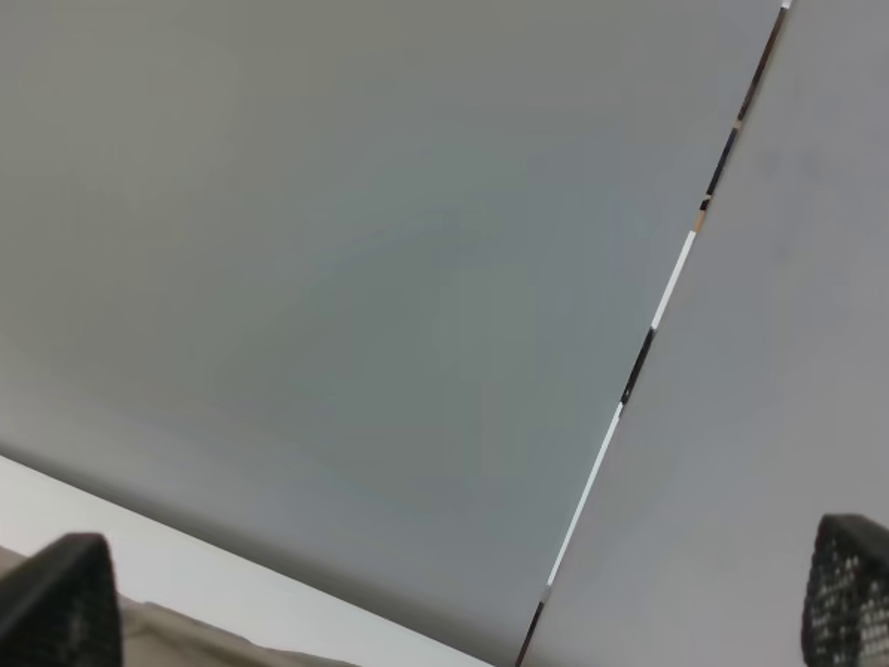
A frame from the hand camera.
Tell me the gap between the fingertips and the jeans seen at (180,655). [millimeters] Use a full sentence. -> The separation between the fingertips and the jeans seen at (180,655) measures 386 mm.
